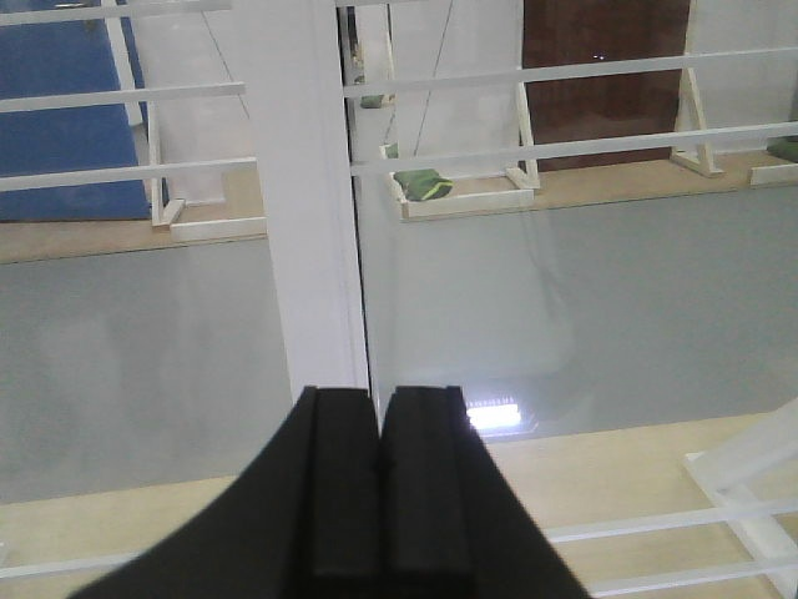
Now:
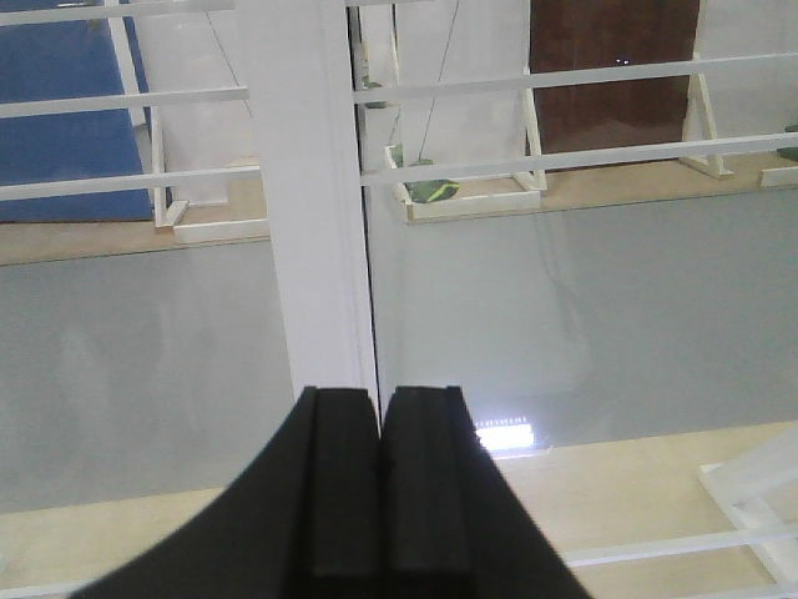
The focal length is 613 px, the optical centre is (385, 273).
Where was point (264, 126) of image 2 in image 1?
[261, 124]
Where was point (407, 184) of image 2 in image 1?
[401, 181]
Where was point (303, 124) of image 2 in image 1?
[299, 122]
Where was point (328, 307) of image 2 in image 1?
[323, 302]
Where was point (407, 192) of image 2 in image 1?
[401, 191]
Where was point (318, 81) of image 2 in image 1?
[314, 80]
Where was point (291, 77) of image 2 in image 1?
[287, 77]
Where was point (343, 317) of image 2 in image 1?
[338, 312]
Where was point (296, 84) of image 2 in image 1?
[292, 83]
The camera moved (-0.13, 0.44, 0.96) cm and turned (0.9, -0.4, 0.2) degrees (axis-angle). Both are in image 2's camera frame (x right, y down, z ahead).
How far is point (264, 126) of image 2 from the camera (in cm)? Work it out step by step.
Same point in image 1: (261, 124)
Lens distortion: small
With the camera's turn undone = (261, 124) rotated by (-0.9, 0.4, -0.2) degrees = (265, 135)
Disparity in y = 135 - 126 = 9 px, too small to triangulate
Estimated depth ≈ 47.6 cm
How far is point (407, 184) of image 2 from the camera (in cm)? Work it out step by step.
Same point in image 1: (401, 181)
Lens distortion: small
With the camera's turn undone = (401, 181) rotated by (-0.9, 0.4, -0.2) degrees = (405, 191)
Disparity in y = 191 - 184 = 7 px, too small to triangulate
Estimated depth ≈ 52.2 cm
